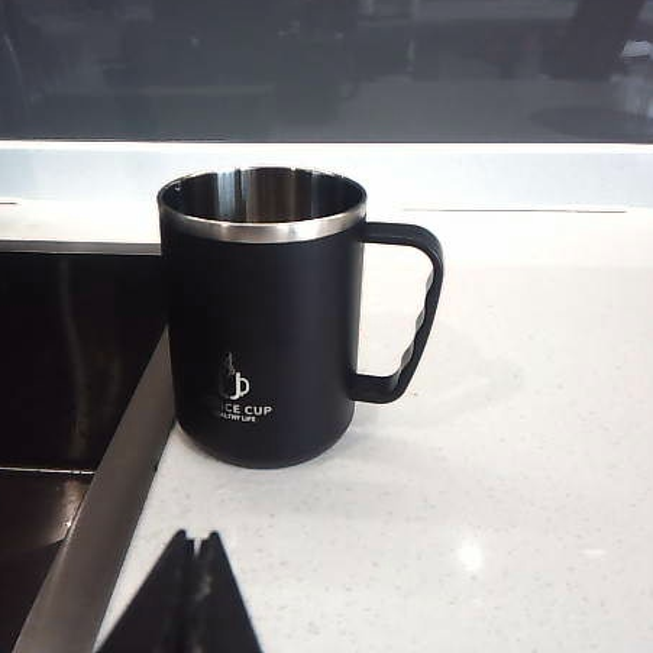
**How wide should I open the fingers to get around the mug at pixel [261, 243]?**
10 cm

**Report the depth value at the mug at pixel [261, 243].**
23 cm

